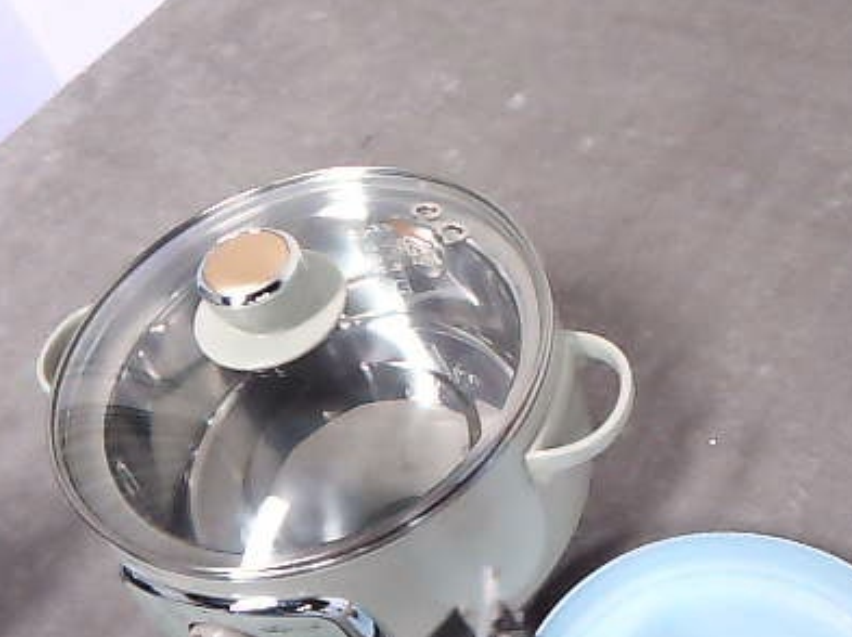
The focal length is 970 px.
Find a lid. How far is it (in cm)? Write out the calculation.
Position in the image: (265, 313)
Opposite edges: (66, 490), (535, 256)
Span in the image = √((535 - 66)² + (490 - 256)²) = 524 px
True span ≈ 23.8 cm
Depth = focal length · true span / span in the image = 970 · 23.8 / 524 = 44.1 cm
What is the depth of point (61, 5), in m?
1.40
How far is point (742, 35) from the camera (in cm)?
73.4
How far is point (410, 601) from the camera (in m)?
0.43
